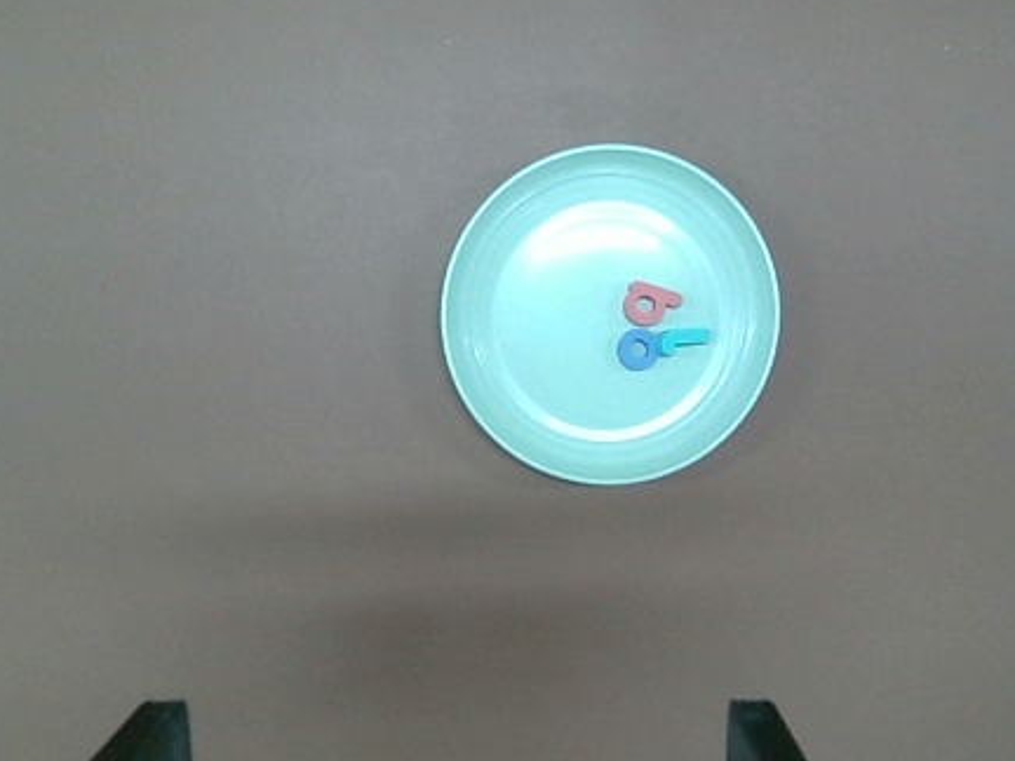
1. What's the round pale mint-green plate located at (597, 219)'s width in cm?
19.8 cm.
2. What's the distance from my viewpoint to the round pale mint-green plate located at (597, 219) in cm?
54.5 cm.
